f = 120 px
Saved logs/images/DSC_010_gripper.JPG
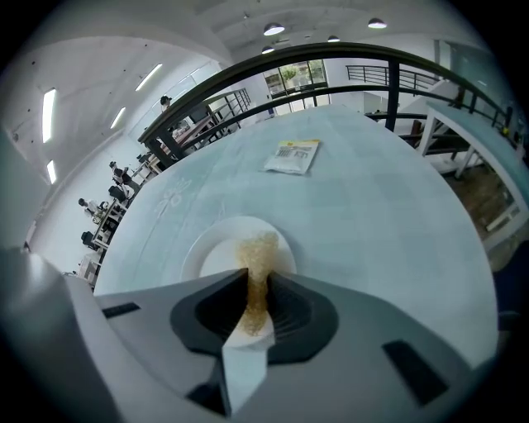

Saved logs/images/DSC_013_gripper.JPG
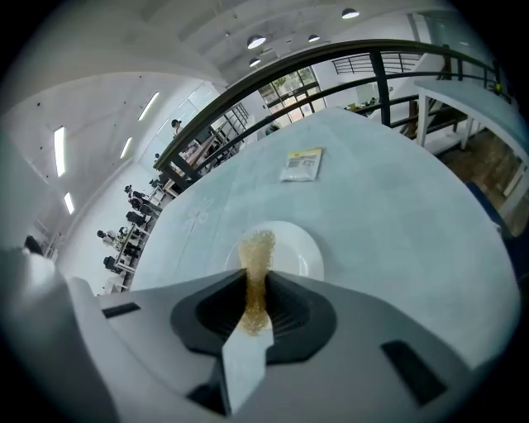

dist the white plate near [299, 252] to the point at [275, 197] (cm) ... 13.0
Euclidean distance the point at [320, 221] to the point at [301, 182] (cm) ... 10.0
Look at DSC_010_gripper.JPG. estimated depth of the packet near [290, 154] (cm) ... 22.8
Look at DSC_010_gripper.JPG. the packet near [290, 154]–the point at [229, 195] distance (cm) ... 14.4
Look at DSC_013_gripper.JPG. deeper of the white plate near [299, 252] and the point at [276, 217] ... point at [276, 217]
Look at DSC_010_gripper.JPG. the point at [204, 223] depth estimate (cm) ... 21.9
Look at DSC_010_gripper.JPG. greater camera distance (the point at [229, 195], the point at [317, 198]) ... point at [229, 195]
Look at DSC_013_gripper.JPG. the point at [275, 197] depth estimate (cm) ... 25.9
